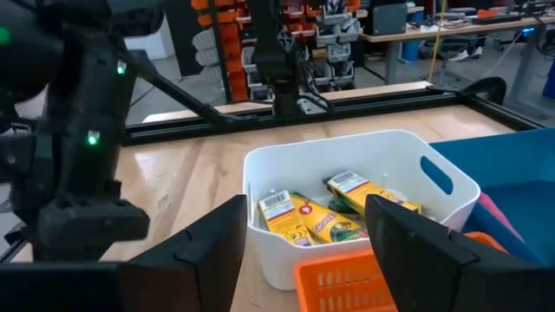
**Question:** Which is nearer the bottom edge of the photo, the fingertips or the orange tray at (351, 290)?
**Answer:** the orange tray at (351, 290)

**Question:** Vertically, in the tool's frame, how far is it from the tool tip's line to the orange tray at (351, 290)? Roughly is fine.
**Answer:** 12 centimetres down

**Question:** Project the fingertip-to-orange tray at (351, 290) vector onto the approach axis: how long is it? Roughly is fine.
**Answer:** 7 centimetres

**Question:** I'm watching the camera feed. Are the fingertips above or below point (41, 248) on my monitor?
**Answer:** above

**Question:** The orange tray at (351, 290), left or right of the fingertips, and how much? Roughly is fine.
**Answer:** 5 centimetres to the right

